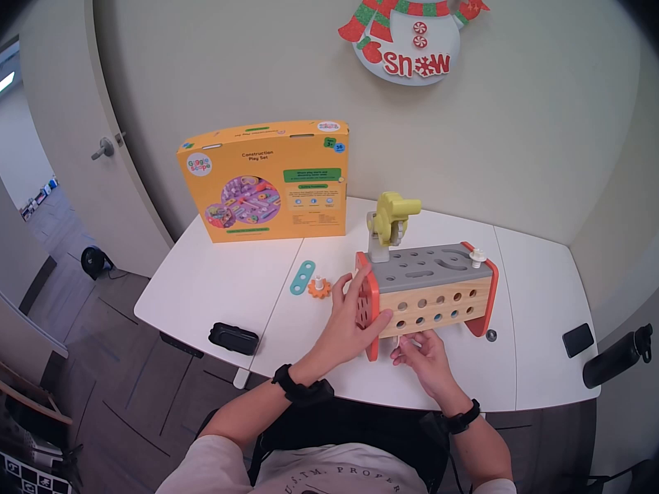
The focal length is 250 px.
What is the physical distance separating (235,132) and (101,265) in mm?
1918

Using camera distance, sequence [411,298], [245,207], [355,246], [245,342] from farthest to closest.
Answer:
[355,246] → [245,207] → [245,342] → [411,298]

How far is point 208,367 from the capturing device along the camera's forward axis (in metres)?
1.09

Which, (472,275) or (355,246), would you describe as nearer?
(472,275)

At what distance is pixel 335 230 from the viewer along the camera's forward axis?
0.70 meters

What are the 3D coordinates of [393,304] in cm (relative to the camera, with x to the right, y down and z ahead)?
(10.0, 9.0, 38.4)

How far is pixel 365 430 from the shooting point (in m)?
0.48

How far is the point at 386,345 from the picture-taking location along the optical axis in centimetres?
49.1

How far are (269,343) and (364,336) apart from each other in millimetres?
245

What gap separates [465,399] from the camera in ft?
1.05

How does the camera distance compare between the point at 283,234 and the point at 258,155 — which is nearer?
the point at 258,155

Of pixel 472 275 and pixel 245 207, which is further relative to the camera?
pixel 245 207

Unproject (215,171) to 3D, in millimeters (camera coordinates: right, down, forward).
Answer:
(-267, -178, 536)

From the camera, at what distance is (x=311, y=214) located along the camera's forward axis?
652mm

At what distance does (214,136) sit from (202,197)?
0.17m

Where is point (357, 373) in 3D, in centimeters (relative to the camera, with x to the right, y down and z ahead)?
(5.6, 24.9, 45.6)

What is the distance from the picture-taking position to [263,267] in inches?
25.23

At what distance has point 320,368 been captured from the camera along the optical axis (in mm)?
348

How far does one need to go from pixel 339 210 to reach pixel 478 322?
1.418 ft

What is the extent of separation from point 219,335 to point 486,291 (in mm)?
555

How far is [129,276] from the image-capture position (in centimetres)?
147.5

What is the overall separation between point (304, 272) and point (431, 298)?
0.33 metres

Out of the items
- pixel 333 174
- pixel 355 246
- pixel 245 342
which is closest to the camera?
pixel 245 342
